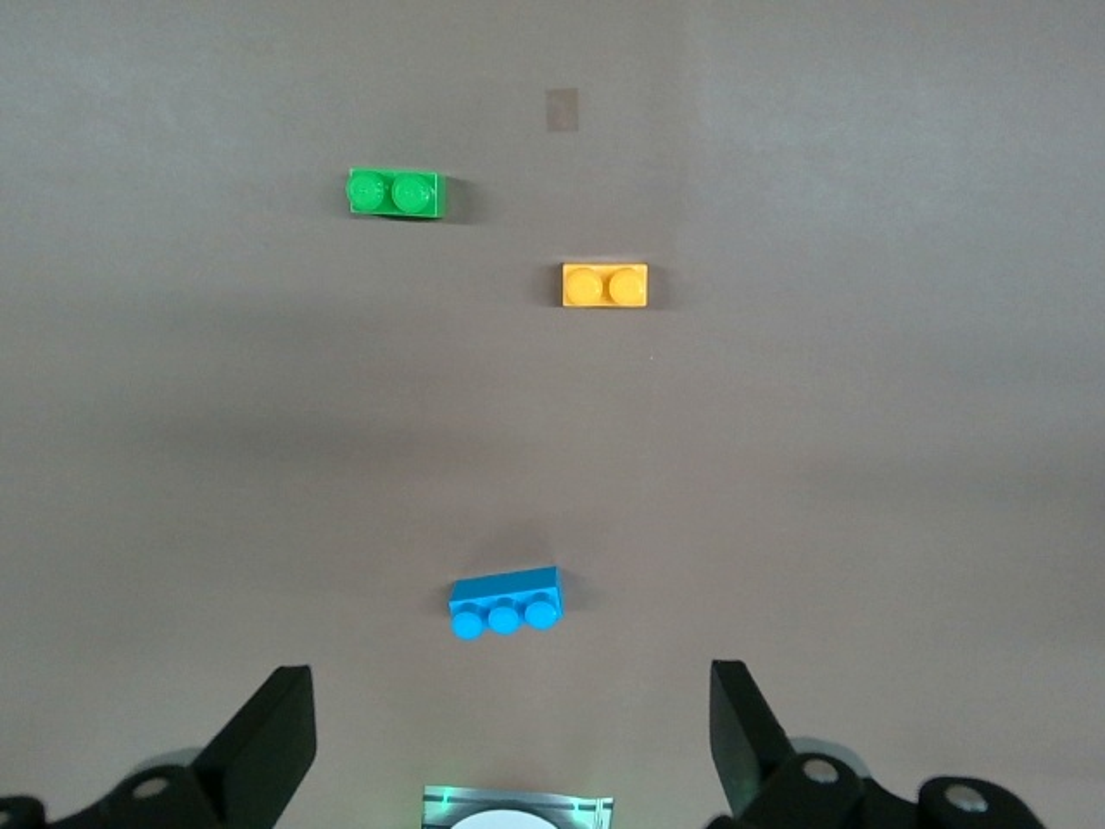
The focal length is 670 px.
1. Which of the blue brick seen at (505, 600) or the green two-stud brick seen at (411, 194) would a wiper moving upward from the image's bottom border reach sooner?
the blue brick
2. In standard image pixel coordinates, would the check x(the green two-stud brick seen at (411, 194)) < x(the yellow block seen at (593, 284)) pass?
yes
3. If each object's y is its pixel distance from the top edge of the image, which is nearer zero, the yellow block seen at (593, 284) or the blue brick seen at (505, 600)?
the yellow block
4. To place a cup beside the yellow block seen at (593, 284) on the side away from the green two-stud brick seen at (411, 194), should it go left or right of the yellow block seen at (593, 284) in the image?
right
